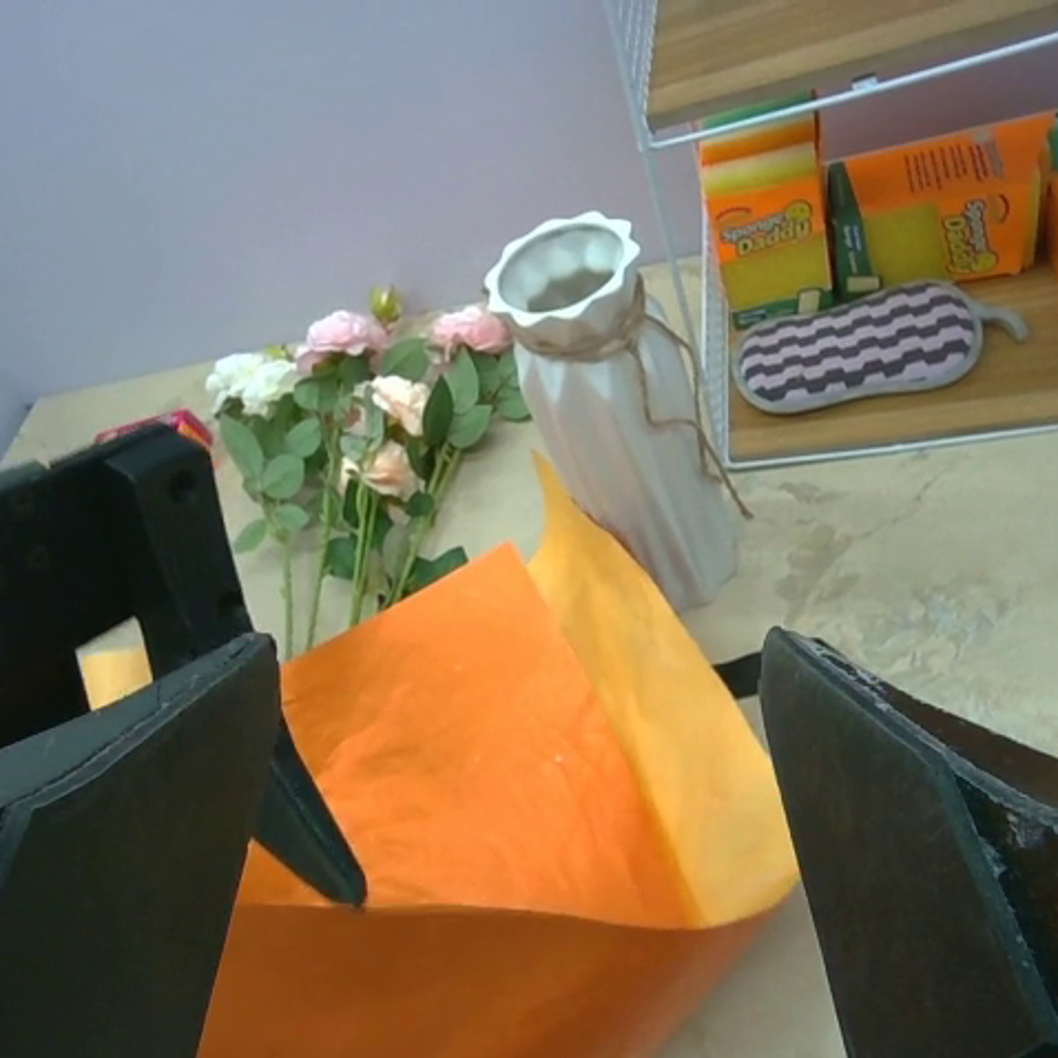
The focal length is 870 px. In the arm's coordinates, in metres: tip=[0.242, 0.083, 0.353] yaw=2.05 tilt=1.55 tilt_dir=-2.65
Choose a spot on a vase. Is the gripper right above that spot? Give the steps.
Vase: at (603, 366)
Where the gripper would land: (781, 1014)
Error right in the picture ≈ -0.010 m
Error up in the picture ≈ 0.221 m
Picture right, in the arm's axes = (cos(yaw), sin(yaw)) = (cos(2.05), sin(2.05)) = (-0.461, 0.887)
Picture up, in the arm's axes = (-sin(yaw), cos(yaw)) = (-0.887, -0.461)
Move = error right × picture right + error up × picture up = -0.010 × (-0.461, 0.887) + 0.221 × (-0.887, -0.461) = (-0.191, -0.111) m
Goal = tip + move = (0.242, 0.083) + (-0.191, -0.111) = (0.051, -0.028) m
Distance to move = √((-0.191)² + (-0.111)²) = 0.221 m
Lined up (within 0.02 m)? 0.221 ≥ 0.02, so no
